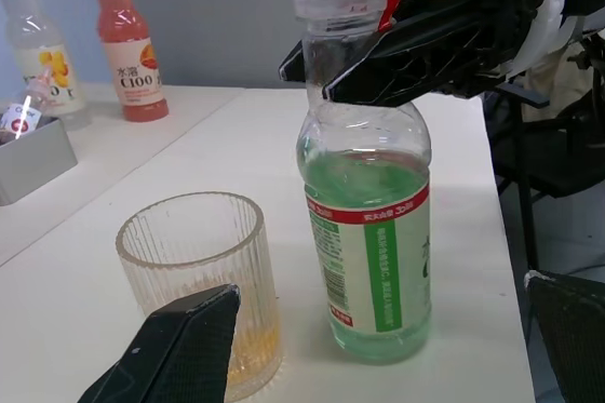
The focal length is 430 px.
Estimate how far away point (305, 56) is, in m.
0.170
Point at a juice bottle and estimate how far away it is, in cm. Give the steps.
Position in the image: (122, 28)
Edges: (109, 62), (153, 49)
Apparent size = sqrt((153 - 109)**2 + (62 - 49)**2) = 46 px
Actual size ~ 5.9 cm
Distance = focal length * actual size / apparent size = 430 * 5.9 / 46 = 55.2 cm
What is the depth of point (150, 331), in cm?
7.3
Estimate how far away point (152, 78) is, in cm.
59.0
